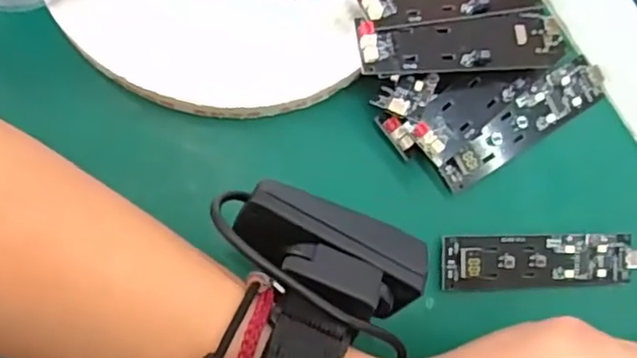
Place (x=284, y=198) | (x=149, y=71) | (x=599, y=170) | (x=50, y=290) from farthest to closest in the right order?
(x=599, y=170), (x=149, y=71), (x=284, y=198), (x=50, y=290)

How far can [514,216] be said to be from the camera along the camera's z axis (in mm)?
290

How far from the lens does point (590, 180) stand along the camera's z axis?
30.2cm

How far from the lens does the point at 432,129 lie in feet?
0.907

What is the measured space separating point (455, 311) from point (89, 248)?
0.162 metres

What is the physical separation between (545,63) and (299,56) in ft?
0.363

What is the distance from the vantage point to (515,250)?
285 millimetres

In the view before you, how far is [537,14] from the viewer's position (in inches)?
11.84

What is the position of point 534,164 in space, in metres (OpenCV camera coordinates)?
(0.098, -0.006, 0.296)

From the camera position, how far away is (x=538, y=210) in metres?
0.293

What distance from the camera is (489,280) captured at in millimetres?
285

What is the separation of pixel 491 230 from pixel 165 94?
0.502 ft

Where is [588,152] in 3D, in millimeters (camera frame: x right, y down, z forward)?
(126, -12, 305)

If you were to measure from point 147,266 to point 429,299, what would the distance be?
0.135m

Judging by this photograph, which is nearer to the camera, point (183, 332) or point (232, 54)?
point (183, 332)

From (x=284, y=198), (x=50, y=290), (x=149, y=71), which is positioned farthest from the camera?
(x=149, y=71)

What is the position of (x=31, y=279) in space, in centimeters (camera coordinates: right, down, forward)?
(-8.7, 3.1, 19.3)

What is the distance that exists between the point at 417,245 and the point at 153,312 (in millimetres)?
102

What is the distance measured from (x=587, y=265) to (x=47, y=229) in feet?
0.746

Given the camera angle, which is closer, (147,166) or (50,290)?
(50,290)

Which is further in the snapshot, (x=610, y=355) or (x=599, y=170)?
(x=599, y=170)

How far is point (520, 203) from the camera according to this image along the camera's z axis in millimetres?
292

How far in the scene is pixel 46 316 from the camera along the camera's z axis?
0.636ft
